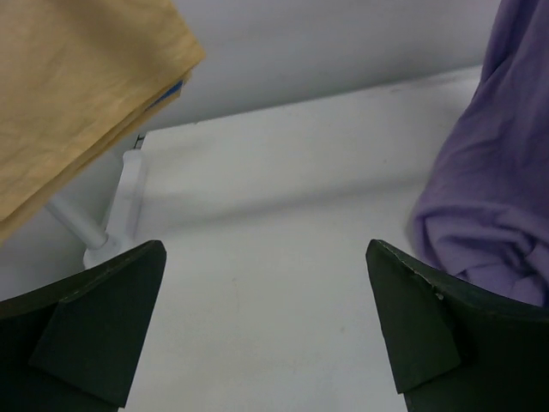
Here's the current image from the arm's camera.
Give the depth of the spot at (x=65, y=394) relative to the camera.
A) 8 cm
B) 5 cm
C) 2 cm
D) 3 cm
A)

depth of the spot at (x=8, y=226)
A) 15 cm
B) 22 cm
B)

What's the difference between how far the spot at (x=199, y=161) is and how far the spot at (x=123, y=57) is from the camera?
A) 26 cm
B) 55 cm
C) 12 cm
A)

Which is at less depth: the spot at (x=275, y=137) or the spot at (x=335, y=207)?
A) the spot at (x=275, y=137)
B) the spot at (x=335, y=207)
B)

How far from the camera would you say the spot at (x=433, y=111) is?
A) 27 cm
B) 46 cm
B)

